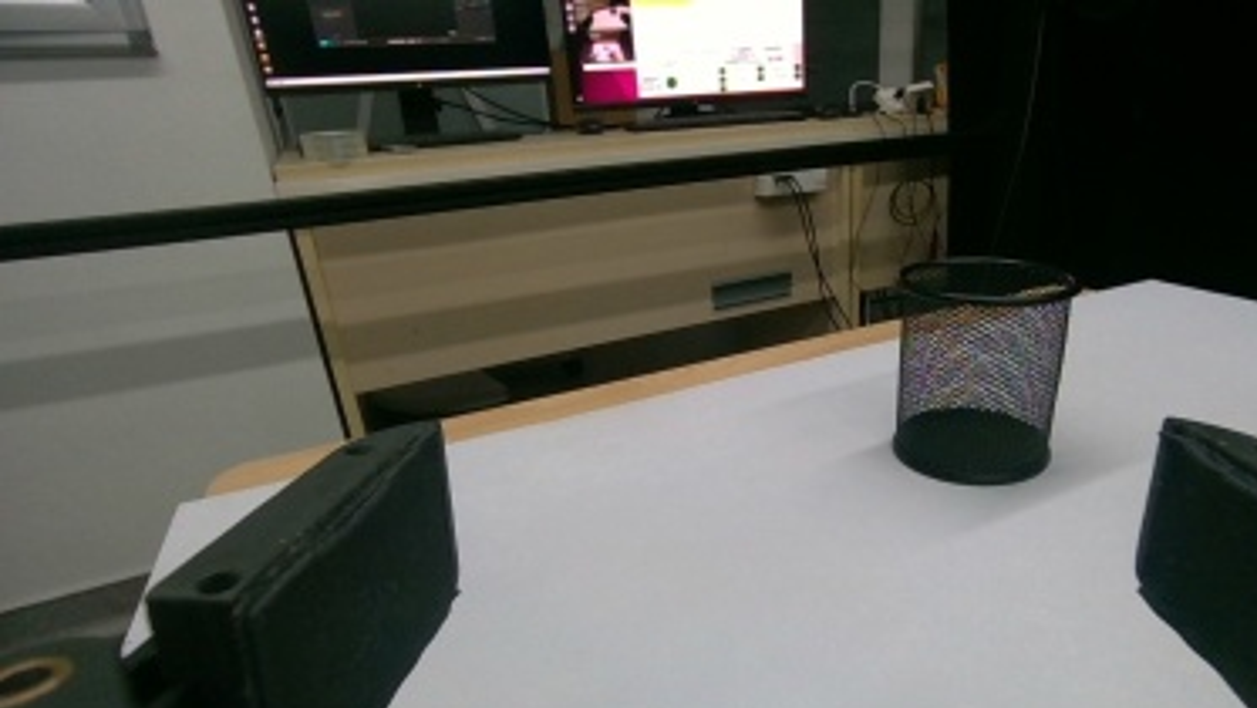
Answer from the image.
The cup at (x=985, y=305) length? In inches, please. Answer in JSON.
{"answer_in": 5}
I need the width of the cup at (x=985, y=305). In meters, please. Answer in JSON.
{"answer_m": 0.08}
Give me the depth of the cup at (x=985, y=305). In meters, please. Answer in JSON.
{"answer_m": 0.33}
